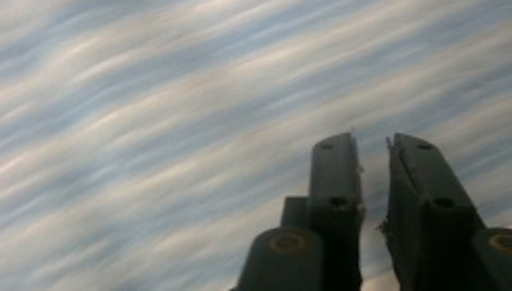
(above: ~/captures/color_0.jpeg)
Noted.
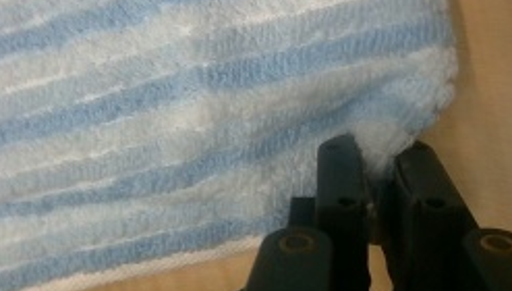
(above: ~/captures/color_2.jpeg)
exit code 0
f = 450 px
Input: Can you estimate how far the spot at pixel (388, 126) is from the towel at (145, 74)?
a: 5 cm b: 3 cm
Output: a
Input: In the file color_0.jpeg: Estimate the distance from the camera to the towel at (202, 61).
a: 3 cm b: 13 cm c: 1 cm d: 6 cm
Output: b
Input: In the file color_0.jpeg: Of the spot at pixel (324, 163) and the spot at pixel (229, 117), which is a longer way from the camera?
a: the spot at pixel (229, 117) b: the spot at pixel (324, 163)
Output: a
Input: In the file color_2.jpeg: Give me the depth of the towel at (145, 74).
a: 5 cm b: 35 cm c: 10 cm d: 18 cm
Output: c
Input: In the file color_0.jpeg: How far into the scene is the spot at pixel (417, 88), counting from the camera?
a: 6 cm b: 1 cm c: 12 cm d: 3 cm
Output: c
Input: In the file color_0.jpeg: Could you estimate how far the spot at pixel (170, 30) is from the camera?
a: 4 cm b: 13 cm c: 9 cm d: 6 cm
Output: b
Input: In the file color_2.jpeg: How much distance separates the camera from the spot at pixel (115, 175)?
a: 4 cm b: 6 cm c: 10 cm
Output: c
